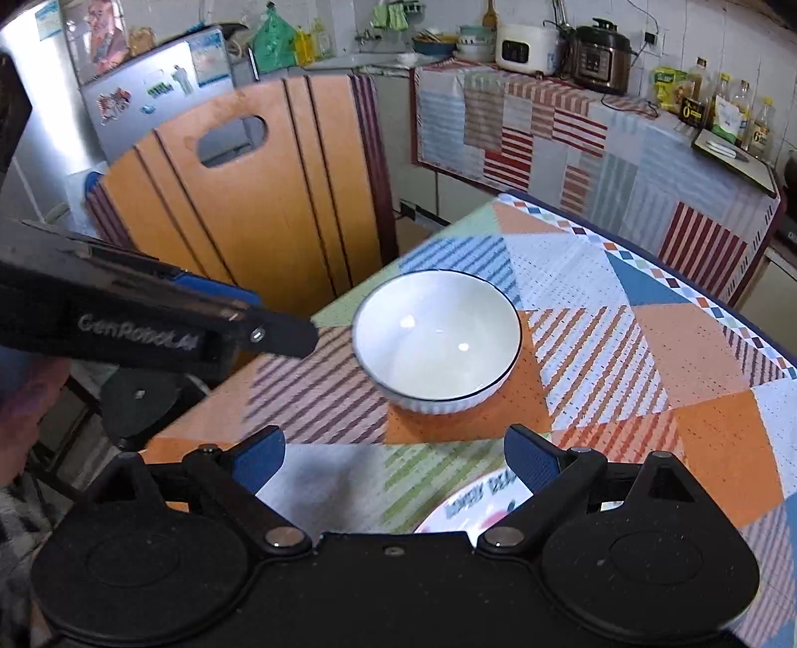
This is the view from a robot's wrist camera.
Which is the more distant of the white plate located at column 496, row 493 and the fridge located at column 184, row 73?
the fridge

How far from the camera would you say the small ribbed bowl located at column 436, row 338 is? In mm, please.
approximately 293 mm

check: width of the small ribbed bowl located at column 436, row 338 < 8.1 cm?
no

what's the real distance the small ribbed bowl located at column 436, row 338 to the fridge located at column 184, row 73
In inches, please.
approximately 41.3 in

